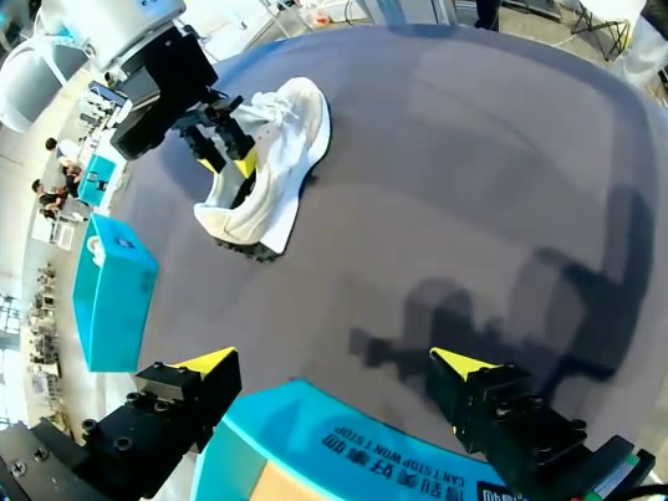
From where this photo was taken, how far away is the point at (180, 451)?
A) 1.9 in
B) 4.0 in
A
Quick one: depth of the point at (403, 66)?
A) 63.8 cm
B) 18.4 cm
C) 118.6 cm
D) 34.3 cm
D
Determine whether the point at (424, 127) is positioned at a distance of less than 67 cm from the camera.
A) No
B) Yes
B
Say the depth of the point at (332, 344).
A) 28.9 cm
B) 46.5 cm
A
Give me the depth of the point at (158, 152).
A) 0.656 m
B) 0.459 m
A
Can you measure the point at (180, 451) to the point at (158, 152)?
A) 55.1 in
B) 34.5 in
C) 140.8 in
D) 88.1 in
B
